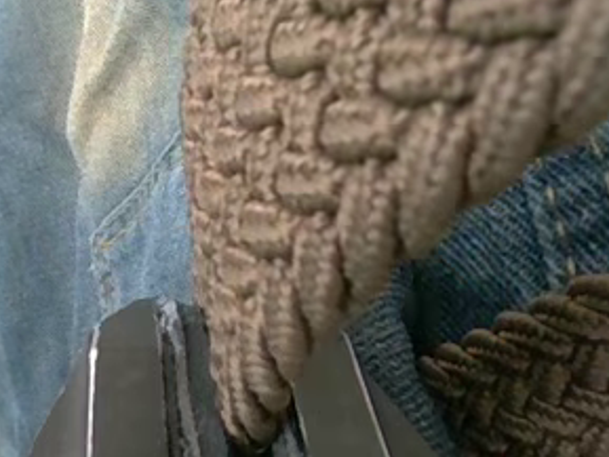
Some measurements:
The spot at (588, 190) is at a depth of 0.095 m.
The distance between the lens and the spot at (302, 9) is 0.066 m.
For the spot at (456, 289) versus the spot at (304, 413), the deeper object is the spot at (456, 289).
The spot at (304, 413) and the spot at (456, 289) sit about 0.040 m from each other.
